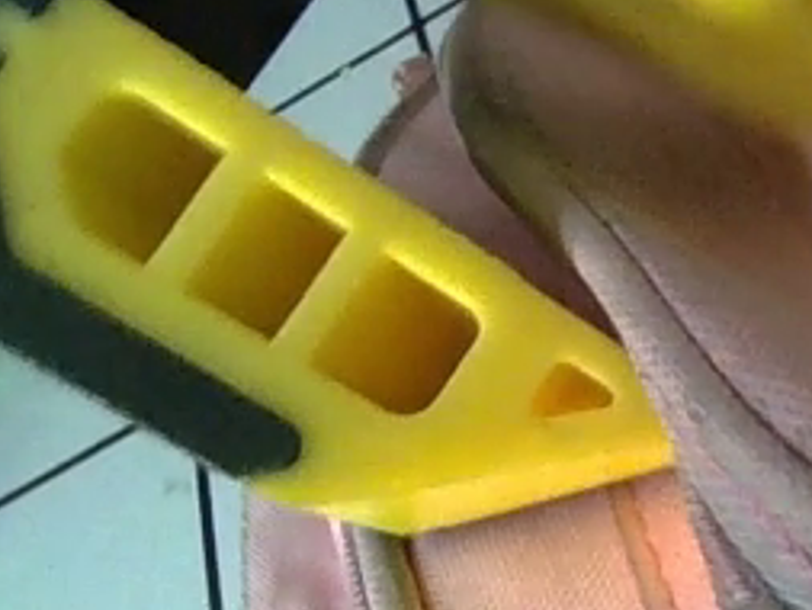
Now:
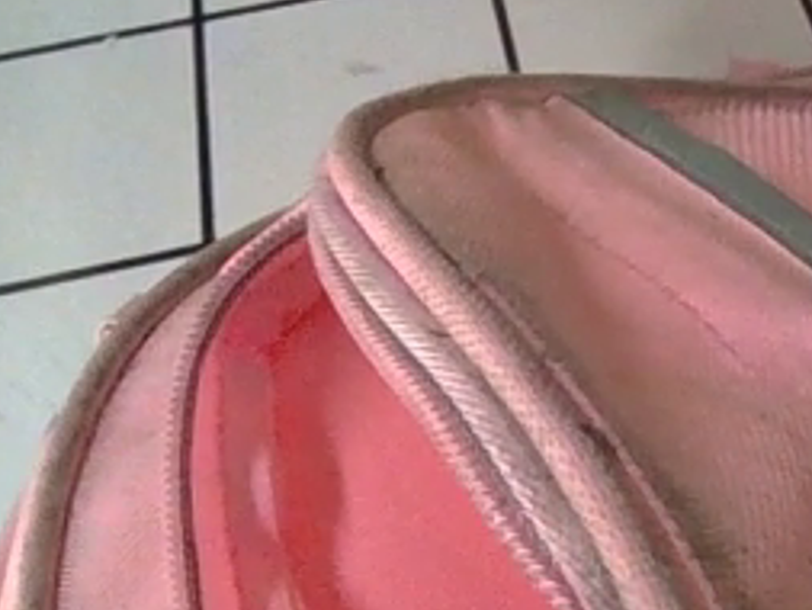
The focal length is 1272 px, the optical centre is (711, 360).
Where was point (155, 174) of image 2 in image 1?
hidden
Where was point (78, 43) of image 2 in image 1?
[319, 85]
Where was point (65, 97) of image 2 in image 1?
[320, 137]
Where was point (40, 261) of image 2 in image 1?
hidden
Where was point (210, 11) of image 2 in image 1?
[428, 13]
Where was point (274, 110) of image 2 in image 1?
hidden
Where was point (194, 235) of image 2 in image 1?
hidden
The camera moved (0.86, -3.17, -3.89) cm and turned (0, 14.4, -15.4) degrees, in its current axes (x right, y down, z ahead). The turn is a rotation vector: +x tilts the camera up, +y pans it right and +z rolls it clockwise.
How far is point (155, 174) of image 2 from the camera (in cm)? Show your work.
Same point in image 1: hidden, so can't triangulate
Depth ≈ 39.1 cm
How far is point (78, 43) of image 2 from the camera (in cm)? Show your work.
Same point in image 1: (319, 85)
Lens distortion: small
Corrected for the turn = (319, 85) rotated by (0, -14.4, 15.4) degrees = (38, -96)
Disparity in y = -96 - 43 = -139 px
Pixels from centre = -96 - 360 = -456 px
Depth = (focal length × move down - pixels from centre × move ahead) / disparity = (1272 × (-3.17) - (-456) × (-3.89)) / (-139) = (-4032.24 - 1773.84) / (-139) = -5806.08 / (-139) = 41.8 cm
